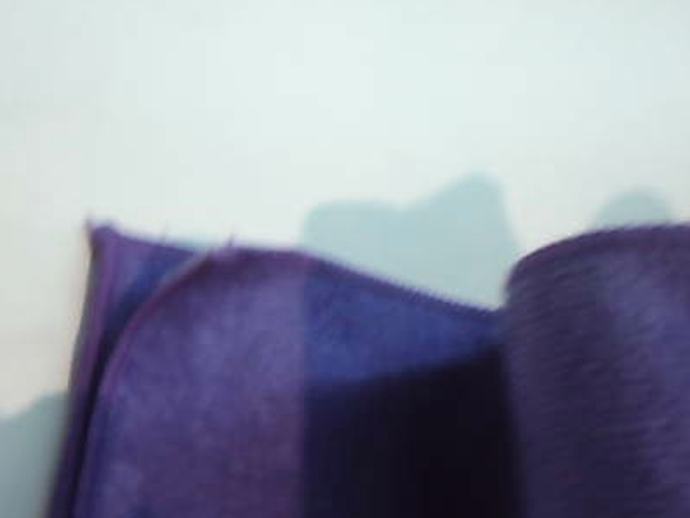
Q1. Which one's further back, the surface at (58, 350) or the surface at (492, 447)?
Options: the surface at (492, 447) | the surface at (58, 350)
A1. the surface at (492, 447)

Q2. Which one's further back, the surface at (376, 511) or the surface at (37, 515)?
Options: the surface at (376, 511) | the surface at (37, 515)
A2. the surface at (376, 511)

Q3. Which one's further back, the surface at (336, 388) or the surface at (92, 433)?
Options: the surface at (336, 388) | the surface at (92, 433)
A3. the surface at (336, 388)

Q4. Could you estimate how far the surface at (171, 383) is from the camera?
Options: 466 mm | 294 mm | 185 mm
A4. 185 mm

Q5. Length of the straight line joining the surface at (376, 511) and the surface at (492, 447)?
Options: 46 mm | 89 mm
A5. 46 mm

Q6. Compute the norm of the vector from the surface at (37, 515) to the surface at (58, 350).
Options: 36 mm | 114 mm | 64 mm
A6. 36 mm

